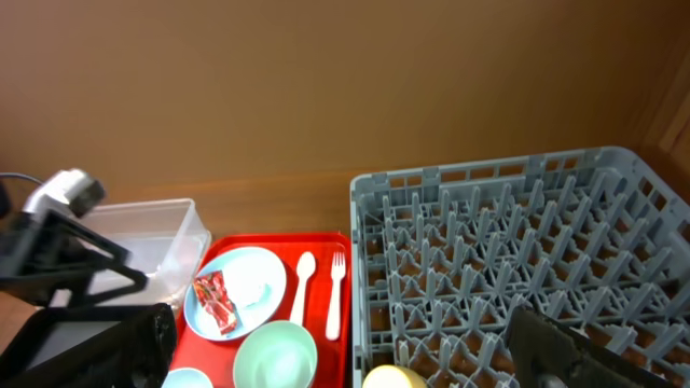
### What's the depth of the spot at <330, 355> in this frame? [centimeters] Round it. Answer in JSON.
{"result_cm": 52}

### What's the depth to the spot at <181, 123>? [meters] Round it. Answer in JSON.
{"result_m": 0.78}

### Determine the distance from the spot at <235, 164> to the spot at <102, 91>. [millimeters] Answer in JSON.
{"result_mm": 313}

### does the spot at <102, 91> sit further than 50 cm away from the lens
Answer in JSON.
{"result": true}

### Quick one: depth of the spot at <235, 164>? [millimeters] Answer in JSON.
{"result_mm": 856}

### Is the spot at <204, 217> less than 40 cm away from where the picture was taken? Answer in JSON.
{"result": false}

